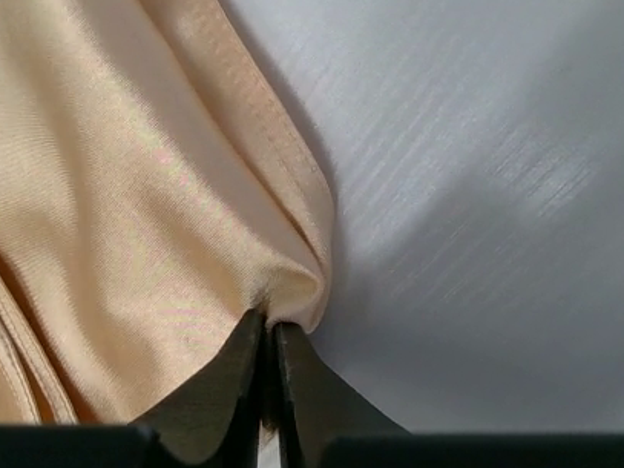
Q1. Tell me the gap between the fingertips and the napkin at <290, 286>. (Unit: metres) A rough figure will do.
A1. 0.02 m

